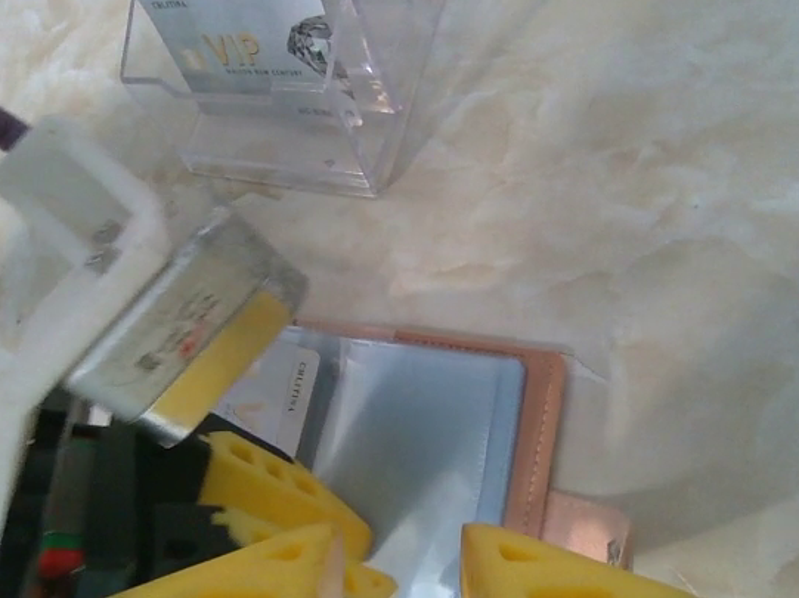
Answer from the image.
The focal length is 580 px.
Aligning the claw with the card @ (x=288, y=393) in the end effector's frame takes 4.0cm left and 3.8cm down.
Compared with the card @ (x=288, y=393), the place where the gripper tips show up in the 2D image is lower.
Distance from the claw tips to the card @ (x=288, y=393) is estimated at 12.3cm.
